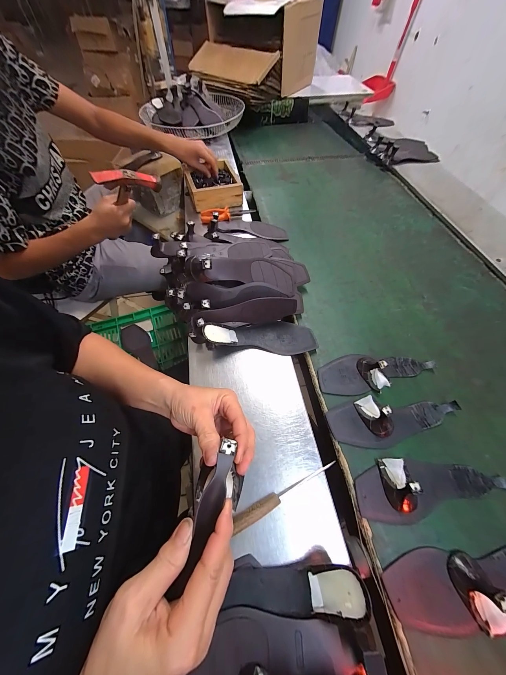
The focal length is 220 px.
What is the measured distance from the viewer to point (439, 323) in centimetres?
50.6

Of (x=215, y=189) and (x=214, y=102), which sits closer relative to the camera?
(x=215, y=189)

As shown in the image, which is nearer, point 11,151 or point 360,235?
point 11,151

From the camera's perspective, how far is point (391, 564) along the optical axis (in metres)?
0.297

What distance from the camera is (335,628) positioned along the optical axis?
247 mm

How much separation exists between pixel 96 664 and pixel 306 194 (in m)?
1.013

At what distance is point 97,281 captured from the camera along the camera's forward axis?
701 millimetres

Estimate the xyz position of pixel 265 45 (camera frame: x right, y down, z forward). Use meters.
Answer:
(0.063, -1.479, 1.122)

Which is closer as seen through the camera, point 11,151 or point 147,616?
point 147,616

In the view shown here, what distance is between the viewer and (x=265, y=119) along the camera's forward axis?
1222 millimetres

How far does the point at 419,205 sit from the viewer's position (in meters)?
0.749

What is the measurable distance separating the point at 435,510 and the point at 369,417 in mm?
147

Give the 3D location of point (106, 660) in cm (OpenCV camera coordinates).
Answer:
(-9.9, 21.8, 15.0)

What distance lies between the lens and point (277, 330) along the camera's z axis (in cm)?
46.1

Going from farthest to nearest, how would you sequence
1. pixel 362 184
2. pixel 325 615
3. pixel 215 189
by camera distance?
pixel 362 184 > pixel 215 189 > pixel 325 615

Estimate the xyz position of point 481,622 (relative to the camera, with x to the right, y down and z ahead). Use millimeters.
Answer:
(276, 344, 268)

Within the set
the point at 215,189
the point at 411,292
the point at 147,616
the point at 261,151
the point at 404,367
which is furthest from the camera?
the point at 261,151

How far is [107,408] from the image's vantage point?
0.233 metres

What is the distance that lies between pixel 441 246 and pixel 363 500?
2.337ft

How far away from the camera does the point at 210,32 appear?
4.329 feet

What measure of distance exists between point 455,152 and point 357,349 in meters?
1.891

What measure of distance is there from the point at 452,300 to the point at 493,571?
50.2 centimetres

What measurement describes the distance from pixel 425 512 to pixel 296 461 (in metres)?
0.200
